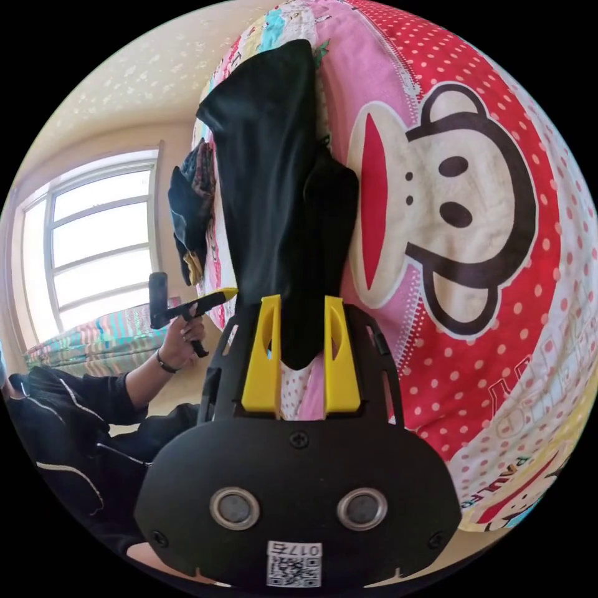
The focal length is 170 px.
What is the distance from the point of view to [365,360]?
7.5 cm

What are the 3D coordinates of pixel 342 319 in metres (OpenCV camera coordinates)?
(0.026, 0.008, 0.097)

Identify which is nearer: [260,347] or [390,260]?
[260,347]

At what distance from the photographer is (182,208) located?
0.372 m

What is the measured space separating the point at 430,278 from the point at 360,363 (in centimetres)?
7.1

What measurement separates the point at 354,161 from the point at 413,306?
120 mm

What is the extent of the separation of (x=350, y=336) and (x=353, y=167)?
130 millimetres

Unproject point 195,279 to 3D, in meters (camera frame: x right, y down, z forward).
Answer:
(-0.435, -0.106, 0.662)

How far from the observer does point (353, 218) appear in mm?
124

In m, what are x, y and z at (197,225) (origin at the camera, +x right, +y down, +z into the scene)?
(-0.311, -0.242, 0.454)

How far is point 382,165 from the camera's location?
0.092m

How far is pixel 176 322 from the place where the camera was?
11.45 inches

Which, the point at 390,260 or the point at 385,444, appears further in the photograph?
the point at 390,260

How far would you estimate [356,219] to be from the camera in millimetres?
123

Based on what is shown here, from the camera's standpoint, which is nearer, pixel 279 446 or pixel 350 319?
pixel 279 446

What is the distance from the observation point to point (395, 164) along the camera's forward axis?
8.5cm

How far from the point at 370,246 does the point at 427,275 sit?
4.7 cm

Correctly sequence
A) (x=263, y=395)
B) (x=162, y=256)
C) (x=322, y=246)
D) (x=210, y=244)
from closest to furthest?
1. (x=263, y=395)
2. (x=322, y=246)
3. (x=210, y=244)
4. (x=162, y=256)

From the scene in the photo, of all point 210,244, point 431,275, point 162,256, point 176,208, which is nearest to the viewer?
point 431,275

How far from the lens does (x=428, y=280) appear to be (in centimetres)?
9.1

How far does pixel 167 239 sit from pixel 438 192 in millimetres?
1525

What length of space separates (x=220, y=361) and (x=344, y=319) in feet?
0.231

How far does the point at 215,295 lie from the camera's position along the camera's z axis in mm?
305
